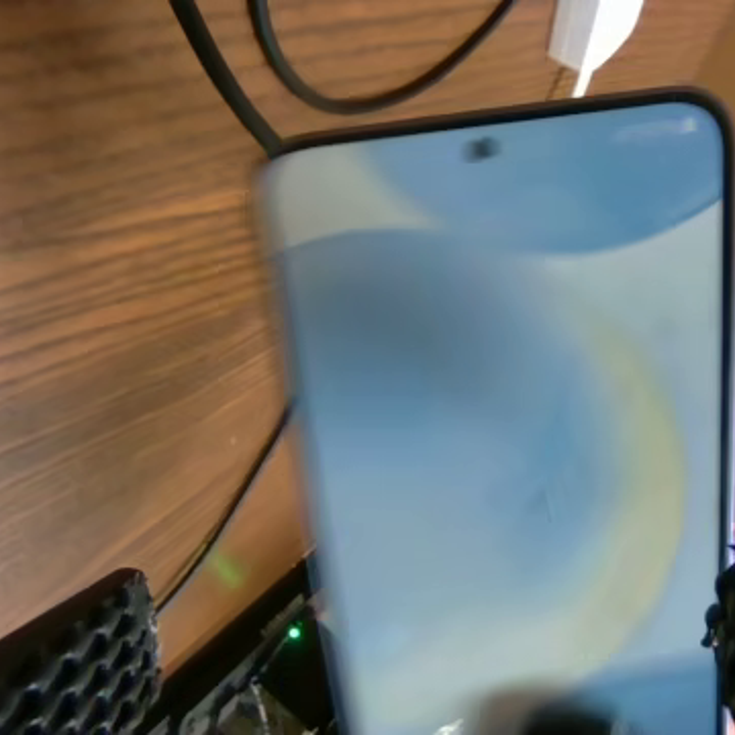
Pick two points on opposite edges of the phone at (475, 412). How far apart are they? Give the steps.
True size ≈ 8.0 cm
Endpoints: (299, 412), (731, 412)
Size in pixels = 731 − 299 = 432 px
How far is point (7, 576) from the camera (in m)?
0.239
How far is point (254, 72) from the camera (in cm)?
19.5
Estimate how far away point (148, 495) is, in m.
0.286
